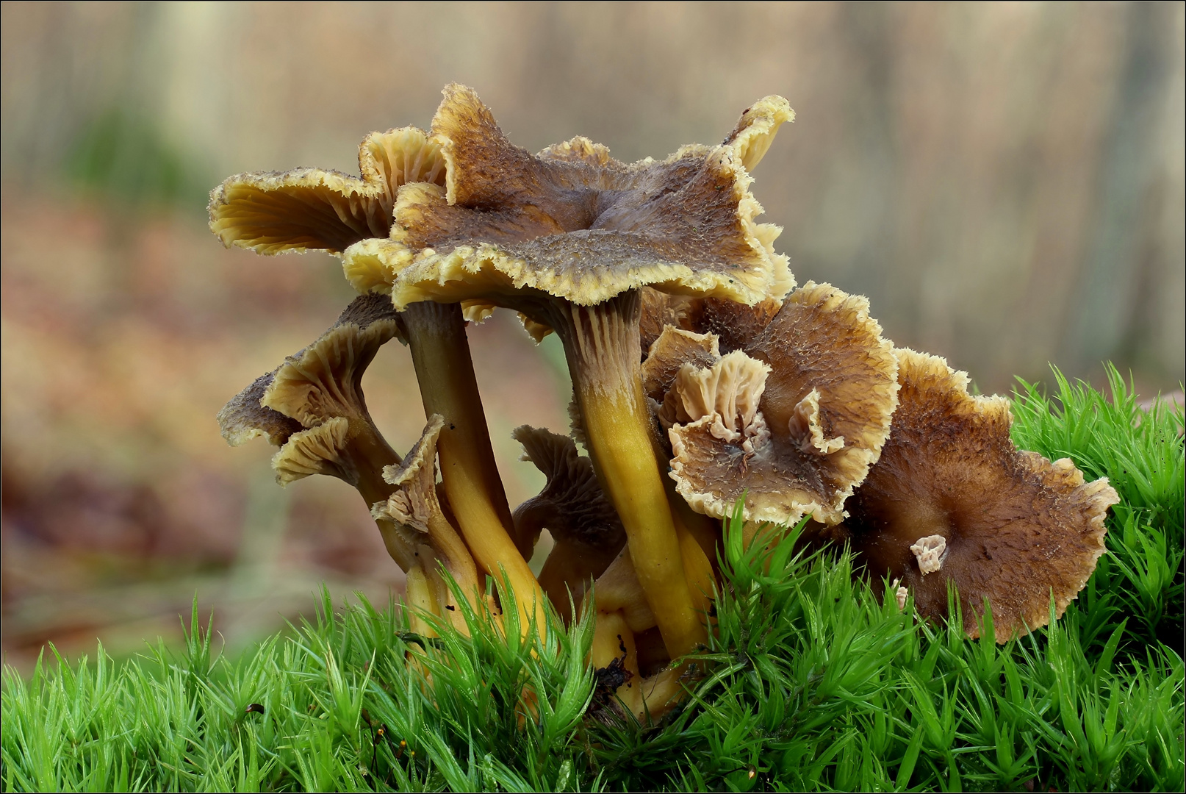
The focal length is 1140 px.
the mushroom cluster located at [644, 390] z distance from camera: 14.3cm
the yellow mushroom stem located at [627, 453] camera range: 13.3cm
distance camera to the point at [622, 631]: 14.2cm
